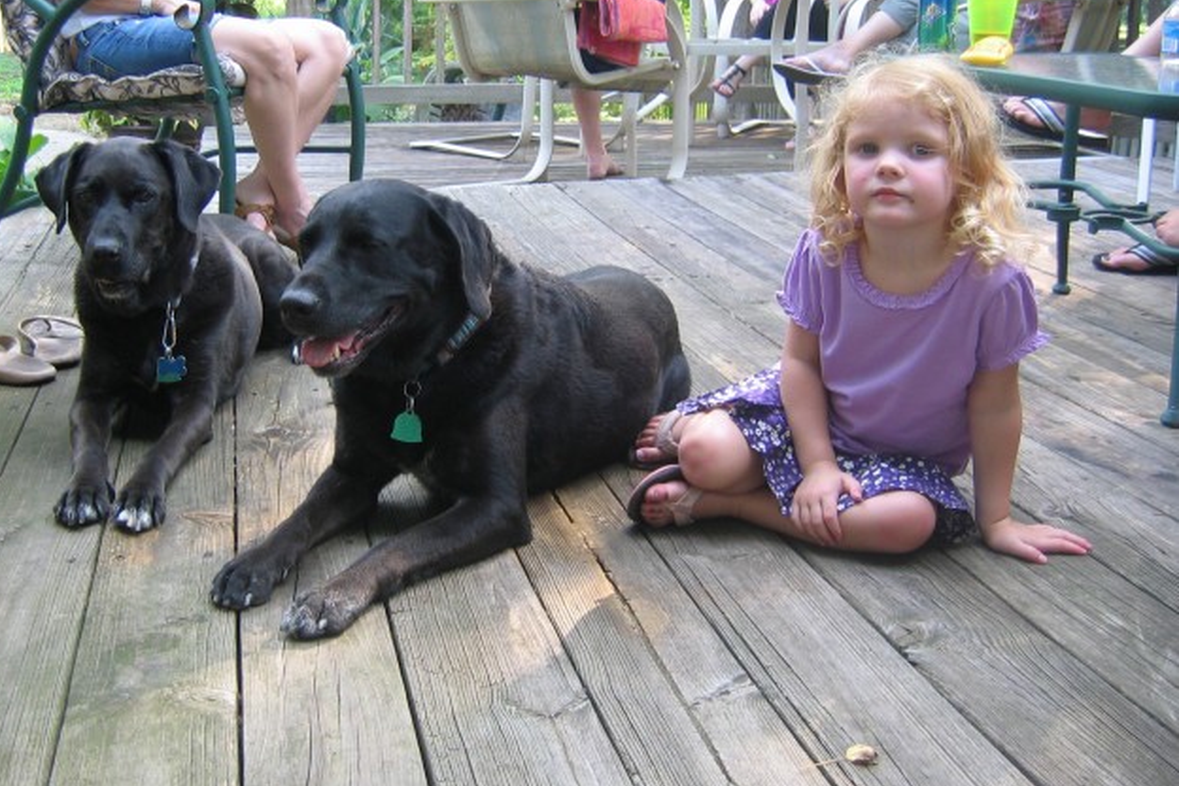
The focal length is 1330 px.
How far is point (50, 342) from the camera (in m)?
3.969
